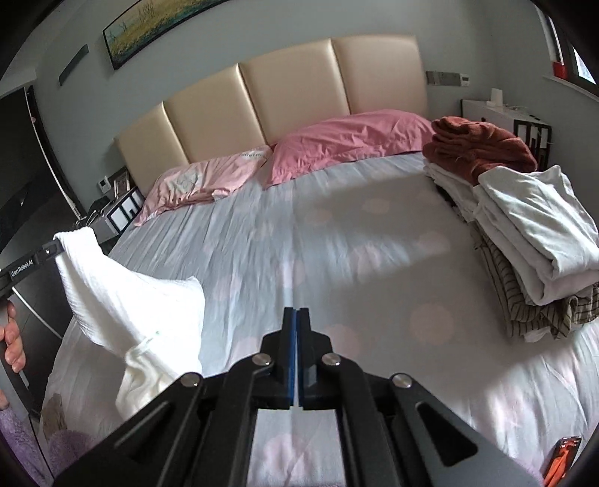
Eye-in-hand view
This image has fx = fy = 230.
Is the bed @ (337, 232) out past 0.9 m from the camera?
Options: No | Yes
No
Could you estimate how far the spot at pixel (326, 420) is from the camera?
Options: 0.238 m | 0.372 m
0.238 m
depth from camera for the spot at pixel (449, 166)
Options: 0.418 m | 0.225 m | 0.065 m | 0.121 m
0.418 m
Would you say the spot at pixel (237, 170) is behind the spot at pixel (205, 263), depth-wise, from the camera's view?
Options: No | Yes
Yes
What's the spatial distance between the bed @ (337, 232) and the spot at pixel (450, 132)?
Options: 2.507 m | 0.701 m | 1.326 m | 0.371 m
0.371 m
